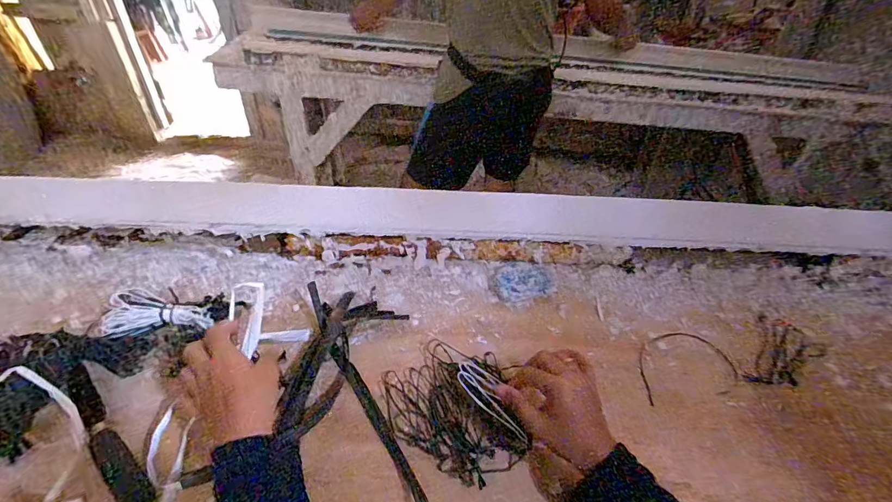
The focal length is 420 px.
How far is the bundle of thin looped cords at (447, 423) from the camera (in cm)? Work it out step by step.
Edge pixels: (423, 346), (510, 470)
Actual size: about 17.0 cm
Size in pixels = sqrt((510 - 423)^2 + (470 - 346)^2) = 151 px
Distance = focal length * actual size / size in pixels = 420 * 17.0 / 151 = 47.3 cm
